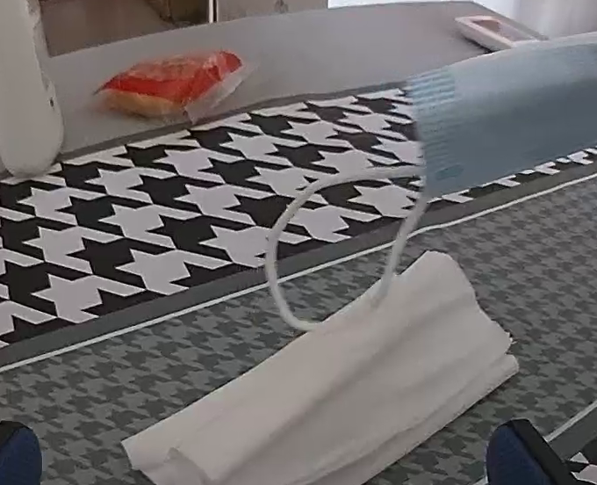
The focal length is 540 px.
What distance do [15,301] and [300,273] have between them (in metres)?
0.114

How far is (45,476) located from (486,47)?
43.3cm

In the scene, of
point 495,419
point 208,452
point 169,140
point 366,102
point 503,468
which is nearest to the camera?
point 503,468

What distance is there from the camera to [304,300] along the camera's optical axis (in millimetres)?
200

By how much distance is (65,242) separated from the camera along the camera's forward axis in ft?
0.718

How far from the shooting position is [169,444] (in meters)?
0.145

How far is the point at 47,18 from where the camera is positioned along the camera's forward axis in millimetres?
2762

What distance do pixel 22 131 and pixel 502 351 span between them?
0.769 feet

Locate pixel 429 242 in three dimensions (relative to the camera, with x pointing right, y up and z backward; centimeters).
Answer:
(5.6, 0.0, -22.8)

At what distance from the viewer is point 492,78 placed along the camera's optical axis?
12.4 cm

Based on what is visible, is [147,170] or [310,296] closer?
[310,296]

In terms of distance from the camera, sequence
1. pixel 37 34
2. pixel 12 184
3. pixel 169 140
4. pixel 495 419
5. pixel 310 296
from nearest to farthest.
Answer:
pixel 495 419 → pixel 310 296 → pixel 37 34 → pixel 12 184 → pixel 169 140

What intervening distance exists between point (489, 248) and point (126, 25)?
2.799 metres

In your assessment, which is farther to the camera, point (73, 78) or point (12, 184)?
point (73, 78)

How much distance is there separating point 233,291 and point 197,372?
39mm

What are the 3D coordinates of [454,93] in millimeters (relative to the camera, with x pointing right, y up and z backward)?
(39, 37, -127)

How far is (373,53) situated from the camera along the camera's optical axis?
38.9cm

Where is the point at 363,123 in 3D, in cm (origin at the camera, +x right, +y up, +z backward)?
(3.8, 6.8, -30.5)

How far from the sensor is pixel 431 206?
0.249m

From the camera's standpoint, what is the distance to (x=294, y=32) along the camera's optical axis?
1.364 feet

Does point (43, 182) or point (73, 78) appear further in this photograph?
point (73, 78)

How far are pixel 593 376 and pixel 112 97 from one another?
28.4 cm

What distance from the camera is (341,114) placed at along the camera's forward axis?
311 mm
